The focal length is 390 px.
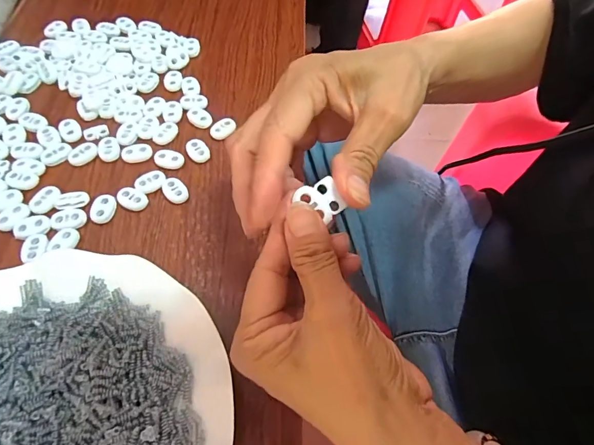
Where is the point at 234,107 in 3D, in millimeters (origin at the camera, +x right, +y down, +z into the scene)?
(-54, -100, 338)

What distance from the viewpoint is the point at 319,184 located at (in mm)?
197

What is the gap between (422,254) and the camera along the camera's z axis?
16.23 inches

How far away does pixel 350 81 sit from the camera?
20.6 cm

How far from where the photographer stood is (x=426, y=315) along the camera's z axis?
1.248ft

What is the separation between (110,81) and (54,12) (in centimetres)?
12.2

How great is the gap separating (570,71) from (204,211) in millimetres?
280

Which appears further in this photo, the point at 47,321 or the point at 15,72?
the point at 15,72

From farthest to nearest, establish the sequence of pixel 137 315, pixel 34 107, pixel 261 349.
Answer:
pixel 34 107 > pixel 137 315 > pixel 261 349

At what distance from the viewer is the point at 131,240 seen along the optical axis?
27.2 centimetres

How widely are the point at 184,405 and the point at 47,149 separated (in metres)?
0.223

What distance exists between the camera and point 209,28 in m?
0.394

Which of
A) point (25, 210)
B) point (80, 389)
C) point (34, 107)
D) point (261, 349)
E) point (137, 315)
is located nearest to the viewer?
point (261, 349)

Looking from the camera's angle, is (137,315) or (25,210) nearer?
(137,315)

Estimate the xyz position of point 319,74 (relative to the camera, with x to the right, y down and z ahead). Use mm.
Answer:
(12, -76, 200)

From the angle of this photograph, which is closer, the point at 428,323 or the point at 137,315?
the point at 137,315

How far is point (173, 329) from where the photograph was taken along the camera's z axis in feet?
0.740

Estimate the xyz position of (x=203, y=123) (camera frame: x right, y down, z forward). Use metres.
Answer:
(-0.077, -0.082, 0.323)

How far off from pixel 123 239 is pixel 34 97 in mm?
166

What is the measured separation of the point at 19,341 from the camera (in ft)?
0.708

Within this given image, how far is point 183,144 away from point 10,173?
0.409 feet

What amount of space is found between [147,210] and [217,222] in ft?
0.169

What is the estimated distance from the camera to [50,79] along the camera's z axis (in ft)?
1.119
